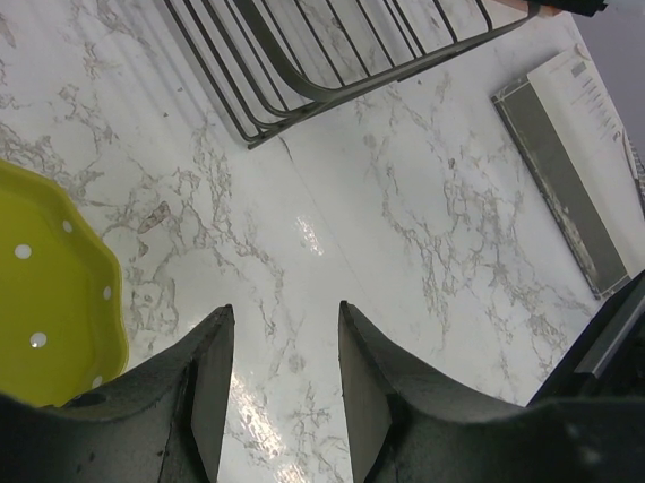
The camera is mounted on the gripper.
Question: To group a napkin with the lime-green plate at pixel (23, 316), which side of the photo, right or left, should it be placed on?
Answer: left

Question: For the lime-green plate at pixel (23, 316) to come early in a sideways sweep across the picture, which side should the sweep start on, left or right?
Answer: left

